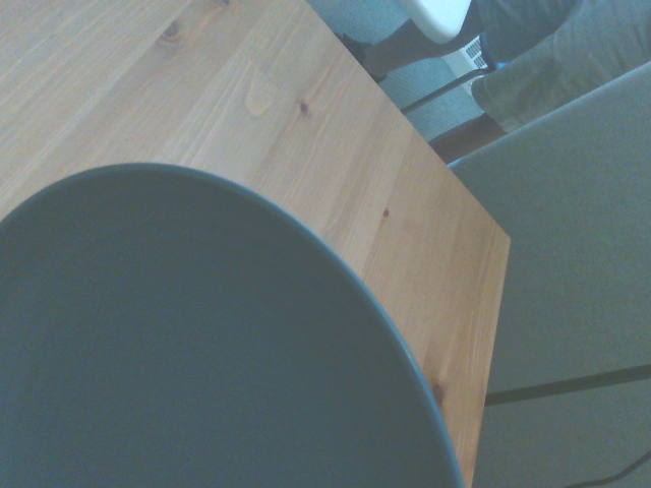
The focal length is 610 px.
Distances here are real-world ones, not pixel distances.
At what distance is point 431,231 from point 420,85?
177.7cm

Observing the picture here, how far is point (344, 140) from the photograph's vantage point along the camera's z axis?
0.539 m

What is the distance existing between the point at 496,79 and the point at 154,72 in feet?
3.205

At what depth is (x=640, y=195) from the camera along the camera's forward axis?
945 millimetres

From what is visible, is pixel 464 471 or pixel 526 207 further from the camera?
pixel 526 207

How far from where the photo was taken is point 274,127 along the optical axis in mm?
483

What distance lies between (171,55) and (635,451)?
3.084ft

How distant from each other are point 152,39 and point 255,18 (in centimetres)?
11.2

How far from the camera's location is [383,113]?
0.596 m

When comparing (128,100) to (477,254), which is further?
(477,254)

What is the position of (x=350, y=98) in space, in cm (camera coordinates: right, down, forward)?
(2.6, -14.1, 56.6)

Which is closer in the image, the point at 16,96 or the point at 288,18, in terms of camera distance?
the point at 16,96

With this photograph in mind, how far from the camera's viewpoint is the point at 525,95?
1208mm

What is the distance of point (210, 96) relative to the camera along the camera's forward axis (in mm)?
447

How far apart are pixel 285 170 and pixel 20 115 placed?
192 millimetres

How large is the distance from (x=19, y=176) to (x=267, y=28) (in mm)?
258

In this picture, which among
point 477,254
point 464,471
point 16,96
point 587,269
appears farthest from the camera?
point 587,269

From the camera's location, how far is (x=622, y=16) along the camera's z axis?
3.447ft

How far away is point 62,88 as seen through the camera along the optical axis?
36.8 centimetres

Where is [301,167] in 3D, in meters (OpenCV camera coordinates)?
(-0.017, -0.067, 0.491)

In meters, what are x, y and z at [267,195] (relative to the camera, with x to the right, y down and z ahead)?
(-0.041, -0.041, 0.456)

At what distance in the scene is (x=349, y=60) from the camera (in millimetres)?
584

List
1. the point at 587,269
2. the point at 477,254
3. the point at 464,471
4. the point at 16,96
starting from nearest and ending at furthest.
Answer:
the point at 16,96 < the point at 464,471 < the point at 477,254 < the point at 587,269
